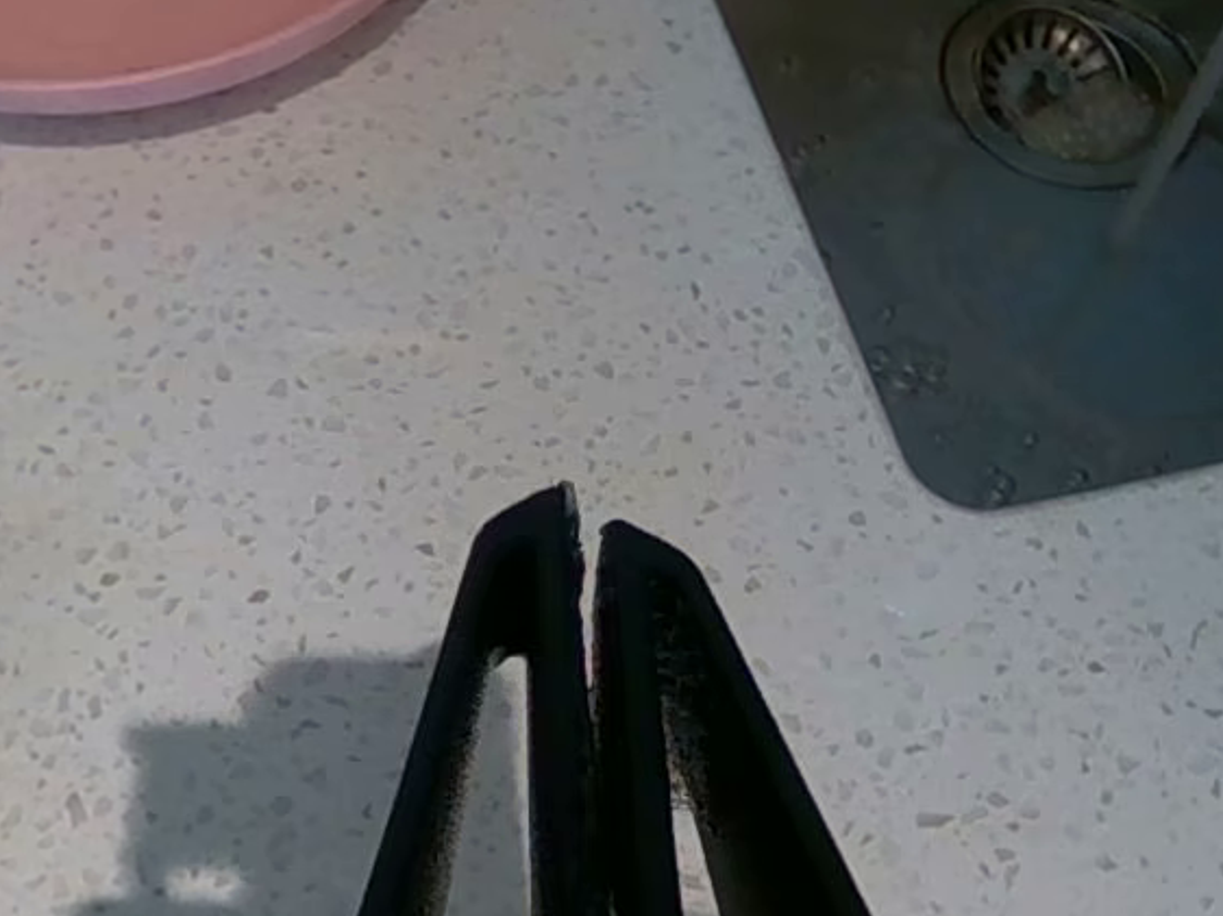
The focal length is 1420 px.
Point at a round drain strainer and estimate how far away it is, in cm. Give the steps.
Location: (1065, 68)
Endpoints: (958, 23), (1155, 133)
Size in pixels = √((1155 - 958)² + (133 - 23)²) = 226 px
True size ≈ 10.1 cm
Distance = focal length · true size / size in pixels = 1420 · 10.1 / 226 = 63.5 cm
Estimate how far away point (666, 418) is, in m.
0.299
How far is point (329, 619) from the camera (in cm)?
27.9
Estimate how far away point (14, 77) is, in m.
0.320
